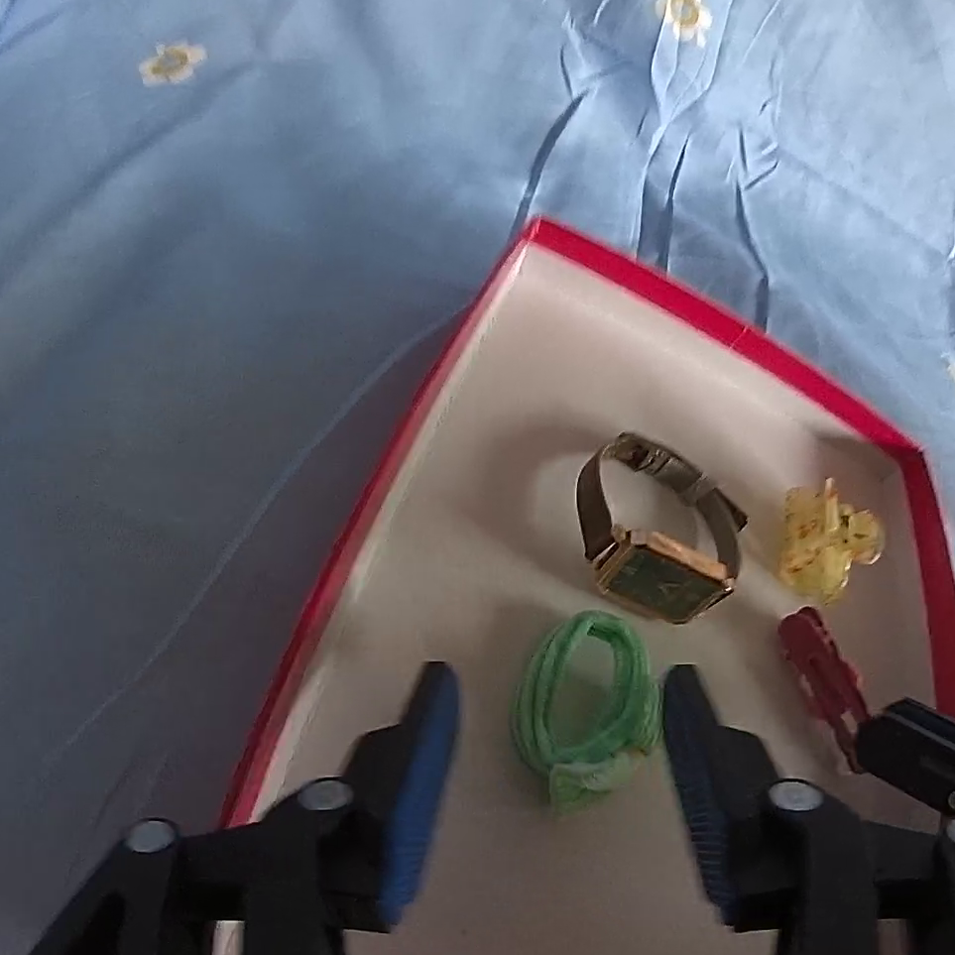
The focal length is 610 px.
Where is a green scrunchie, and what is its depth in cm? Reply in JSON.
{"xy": [584, 771], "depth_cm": 12.9}
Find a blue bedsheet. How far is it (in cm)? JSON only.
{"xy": [160, 175], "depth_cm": 20.4}
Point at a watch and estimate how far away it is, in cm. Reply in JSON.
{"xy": [650, 573], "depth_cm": 16.4}
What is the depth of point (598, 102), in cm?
31.1
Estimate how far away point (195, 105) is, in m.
0.233
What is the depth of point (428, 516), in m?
0.162
